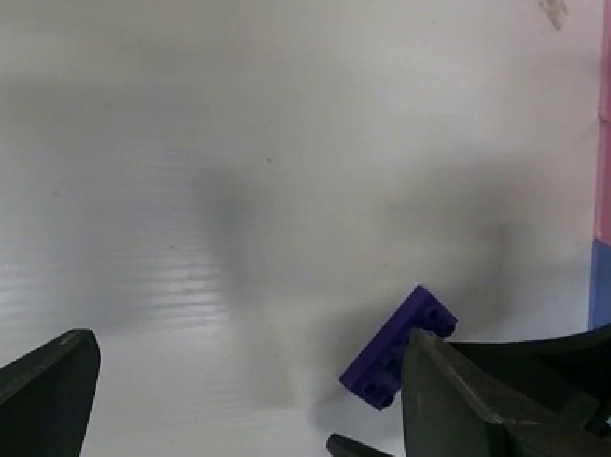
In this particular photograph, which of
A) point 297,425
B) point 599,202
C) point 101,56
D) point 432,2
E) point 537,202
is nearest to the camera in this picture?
point 101,56

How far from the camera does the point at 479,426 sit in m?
0.089

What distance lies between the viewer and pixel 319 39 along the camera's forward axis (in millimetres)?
239

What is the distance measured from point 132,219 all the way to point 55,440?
0.398 ft

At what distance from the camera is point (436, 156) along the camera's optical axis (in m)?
0.287

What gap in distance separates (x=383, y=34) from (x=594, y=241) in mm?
199

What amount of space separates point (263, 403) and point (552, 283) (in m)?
0.187

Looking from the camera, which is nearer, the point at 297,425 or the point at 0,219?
the point at 0,219

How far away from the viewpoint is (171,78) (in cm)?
21.5

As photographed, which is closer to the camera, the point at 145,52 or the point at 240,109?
the point at 145,52

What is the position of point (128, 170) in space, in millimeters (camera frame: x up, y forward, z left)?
(21, 219, 64)

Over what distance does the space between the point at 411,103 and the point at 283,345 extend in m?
0.122

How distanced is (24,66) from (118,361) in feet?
0.391

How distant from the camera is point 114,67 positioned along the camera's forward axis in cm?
20.5

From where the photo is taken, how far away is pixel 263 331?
0.274 m

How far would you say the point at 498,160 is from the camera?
30.8 cm

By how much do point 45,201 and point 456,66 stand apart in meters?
0.179

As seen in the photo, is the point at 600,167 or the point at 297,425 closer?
the point at 297,425

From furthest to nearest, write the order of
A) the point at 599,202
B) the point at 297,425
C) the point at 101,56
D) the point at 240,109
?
the point at 599,202, the point at 297,425, the point at 240,109, the point at 101,56

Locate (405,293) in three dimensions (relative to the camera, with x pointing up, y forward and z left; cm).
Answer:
(-3.3, 30.9, -4.9)

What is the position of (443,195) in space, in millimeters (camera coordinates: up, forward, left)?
(15, 298, -65)

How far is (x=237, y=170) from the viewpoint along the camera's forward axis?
0.240 metres

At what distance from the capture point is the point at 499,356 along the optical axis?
0.957 feet
